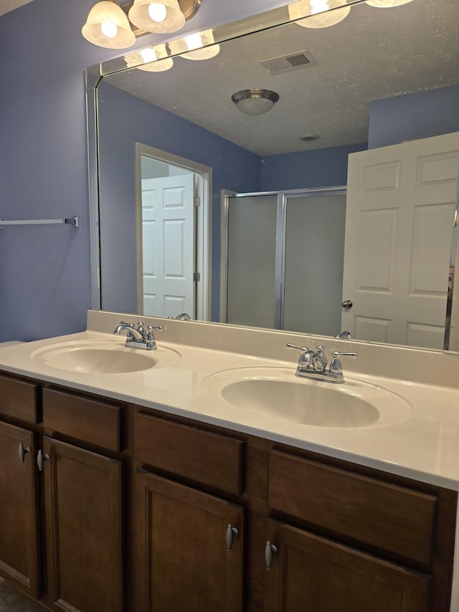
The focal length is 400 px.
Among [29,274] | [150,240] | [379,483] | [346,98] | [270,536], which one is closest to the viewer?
[379,483]

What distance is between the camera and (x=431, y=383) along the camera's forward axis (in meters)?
1.15

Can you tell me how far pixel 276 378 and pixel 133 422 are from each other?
0.43 metres

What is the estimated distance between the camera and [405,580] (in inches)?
28.2

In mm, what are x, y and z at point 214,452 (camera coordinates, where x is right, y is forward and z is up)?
(-34, 914, -337)

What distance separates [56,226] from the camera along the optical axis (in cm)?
195

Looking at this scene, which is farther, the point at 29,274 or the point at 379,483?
the point at 29,274

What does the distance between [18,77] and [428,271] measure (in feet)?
6.98

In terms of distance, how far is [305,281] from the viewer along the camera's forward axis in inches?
54.3

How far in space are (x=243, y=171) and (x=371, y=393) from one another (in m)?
0.88

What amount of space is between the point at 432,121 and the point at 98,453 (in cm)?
137

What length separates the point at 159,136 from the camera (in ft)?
5.41

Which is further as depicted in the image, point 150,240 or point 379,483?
point 150,240

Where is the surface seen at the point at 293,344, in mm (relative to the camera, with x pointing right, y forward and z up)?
(222, 1369, -131)

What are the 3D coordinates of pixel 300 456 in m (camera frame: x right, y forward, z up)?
(0.14, 0.81, -0.31)

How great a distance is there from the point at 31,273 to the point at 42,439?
1067 millimetres

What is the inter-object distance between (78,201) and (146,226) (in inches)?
16.0

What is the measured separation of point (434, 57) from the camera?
3.73ft

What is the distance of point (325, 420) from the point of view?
3.71ft

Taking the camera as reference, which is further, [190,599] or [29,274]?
[29,274]

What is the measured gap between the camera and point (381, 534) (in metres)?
0.73

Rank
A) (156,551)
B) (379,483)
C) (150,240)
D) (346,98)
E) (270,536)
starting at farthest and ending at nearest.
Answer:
(150,240) → (346,98) → (156,551) → (270,536) → (379,483)

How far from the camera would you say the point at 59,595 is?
1.29m
